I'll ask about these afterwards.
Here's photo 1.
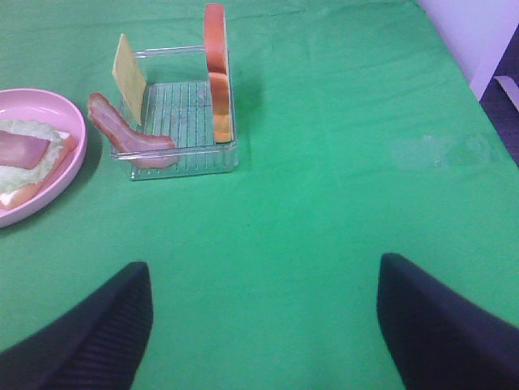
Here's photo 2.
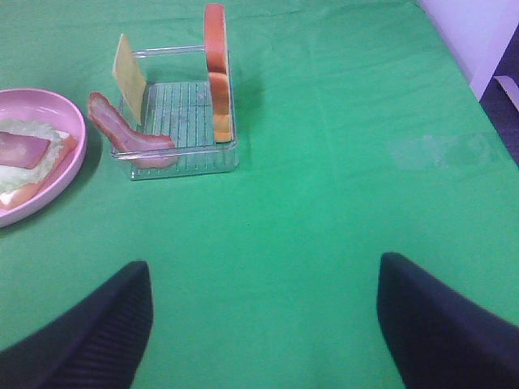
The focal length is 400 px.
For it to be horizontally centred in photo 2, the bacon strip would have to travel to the right.
